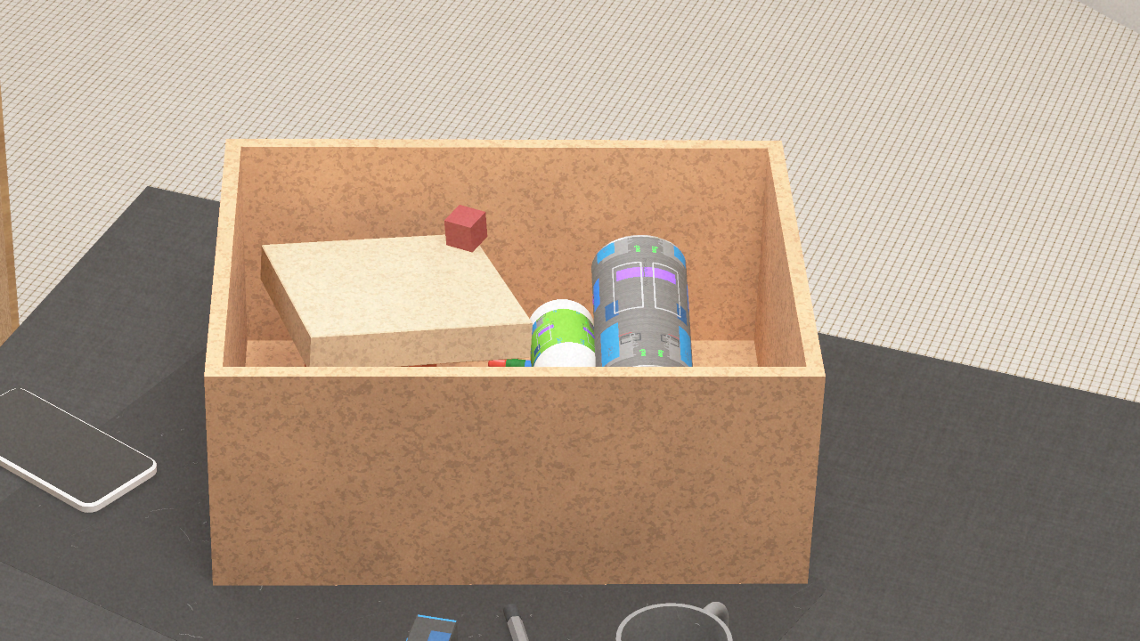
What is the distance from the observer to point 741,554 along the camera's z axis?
2.192 metres

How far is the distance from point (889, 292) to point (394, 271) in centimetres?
200.3

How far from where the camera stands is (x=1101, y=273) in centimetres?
427.1

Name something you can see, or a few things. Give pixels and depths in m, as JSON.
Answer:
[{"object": "cube", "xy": [466, 228], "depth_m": 2.318}, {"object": "phone", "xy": [67, 453], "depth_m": 2.294}]

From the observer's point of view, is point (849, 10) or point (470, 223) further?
point (849, 10)

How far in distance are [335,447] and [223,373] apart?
0.090 meters

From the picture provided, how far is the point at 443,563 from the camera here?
2.186 metres

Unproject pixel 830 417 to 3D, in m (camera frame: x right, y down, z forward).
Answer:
(0.189, 0.071, 2.371)

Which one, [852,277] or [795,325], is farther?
[852,277]

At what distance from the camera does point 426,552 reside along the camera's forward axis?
2.180 metres

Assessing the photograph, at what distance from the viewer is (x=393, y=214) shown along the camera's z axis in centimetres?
237.2

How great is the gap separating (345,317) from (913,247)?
2186 millimetres

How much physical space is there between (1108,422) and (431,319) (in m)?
0.515

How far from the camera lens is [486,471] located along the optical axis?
2.145 meters

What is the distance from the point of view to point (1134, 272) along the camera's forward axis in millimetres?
4275

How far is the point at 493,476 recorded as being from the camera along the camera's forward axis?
214.8 centimetres

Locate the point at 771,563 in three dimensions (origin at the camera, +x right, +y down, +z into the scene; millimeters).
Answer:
(136, 163, 2197)
